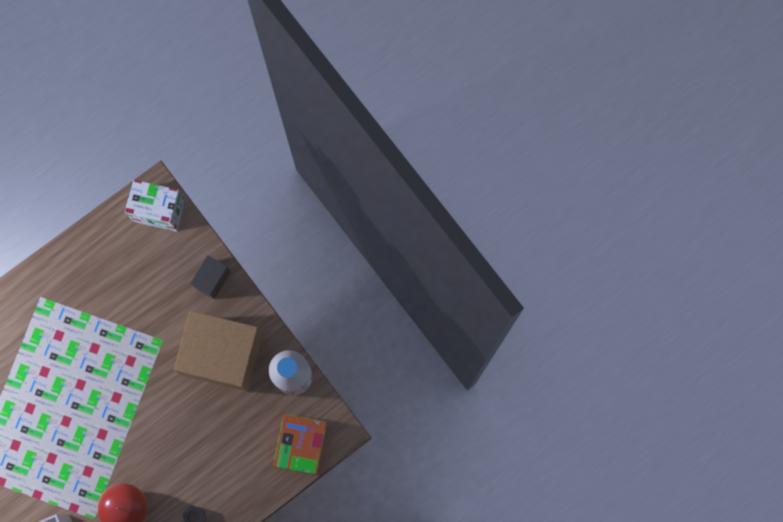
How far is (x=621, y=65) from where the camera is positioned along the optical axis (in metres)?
2.994

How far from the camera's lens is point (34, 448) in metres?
2.200

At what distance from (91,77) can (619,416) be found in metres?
1.319

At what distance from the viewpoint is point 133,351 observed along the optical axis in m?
2.227

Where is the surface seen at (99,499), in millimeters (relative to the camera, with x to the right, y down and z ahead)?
(-444, 364, 2137)

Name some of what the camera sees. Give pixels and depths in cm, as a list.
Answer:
- nut (191, 510): 216.7 cm
- bottle (290, 373): 208.3 cm

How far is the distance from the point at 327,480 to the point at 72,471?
75.4cm

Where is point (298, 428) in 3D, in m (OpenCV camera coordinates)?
(-0.144, 0.260, 2.176)

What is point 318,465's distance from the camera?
2178 millimetres

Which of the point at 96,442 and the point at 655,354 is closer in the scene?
the point at 96,442

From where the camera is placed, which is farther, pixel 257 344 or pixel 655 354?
pixel 655 354

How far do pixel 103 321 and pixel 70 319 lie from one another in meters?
0.054

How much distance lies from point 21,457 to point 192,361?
0.325 meters

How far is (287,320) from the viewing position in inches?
114.14

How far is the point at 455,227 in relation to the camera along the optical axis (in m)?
1.808

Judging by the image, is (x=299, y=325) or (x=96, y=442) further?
(x=299, y=325)

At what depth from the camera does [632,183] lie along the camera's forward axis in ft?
9.674

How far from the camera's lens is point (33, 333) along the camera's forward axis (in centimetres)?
223.2
